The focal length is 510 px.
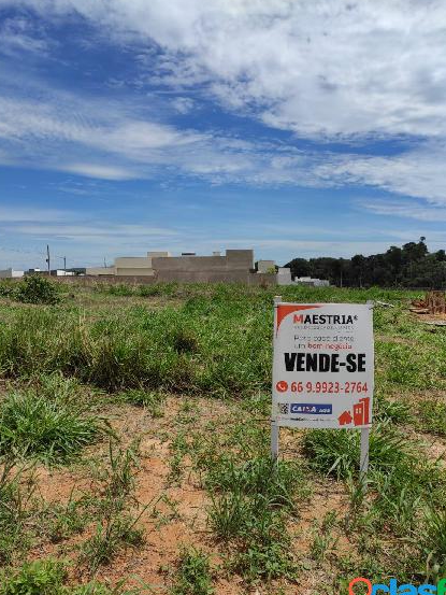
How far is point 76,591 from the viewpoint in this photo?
92.0 inches

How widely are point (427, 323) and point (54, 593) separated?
37.4 feet

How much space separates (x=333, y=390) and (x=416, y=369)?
382 centimetres

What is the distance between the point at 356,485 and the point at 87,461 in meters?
1.93

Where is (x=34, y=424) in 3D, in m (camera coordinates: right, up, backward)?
(-1.45, -0.98, -3.90)

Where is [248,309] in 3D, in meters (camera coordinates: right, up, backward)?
(0.69, -0.32, -13.49)

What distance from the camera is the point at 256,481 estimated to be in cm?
324

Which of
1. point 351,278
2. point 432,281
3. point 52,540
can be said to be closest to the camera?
point 52,540

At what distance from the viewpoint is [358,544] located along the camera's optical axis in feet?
9.17

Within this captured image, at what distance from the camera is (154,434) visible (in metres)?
4.29

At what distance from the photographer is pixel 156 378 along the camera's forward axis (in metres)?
5.45

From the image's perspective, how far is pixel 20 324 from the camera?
625cm

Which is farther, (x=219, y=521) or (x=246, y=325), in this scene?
(x=246, y=325)

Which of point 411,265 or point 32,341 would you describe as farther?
point 411,265

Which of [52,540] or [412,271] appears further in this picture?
[412,271]

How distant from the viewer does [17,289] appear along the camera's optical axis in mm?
18395

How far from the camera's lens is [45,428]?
3.87 m

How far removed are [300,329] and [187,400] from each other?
2242mm

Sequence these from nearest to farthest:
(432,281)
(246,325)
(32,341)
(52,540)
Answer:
(52,540) < (32,341) < (246,325) < (432,281)

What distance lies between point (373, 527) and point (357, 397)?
0.77 m

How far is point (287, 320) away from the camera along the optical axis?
3.25m

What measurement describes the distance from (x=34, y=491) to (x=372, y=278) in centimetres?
6018

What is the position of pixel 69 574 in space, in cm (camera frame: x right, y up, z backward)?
(-78, -140, -255)
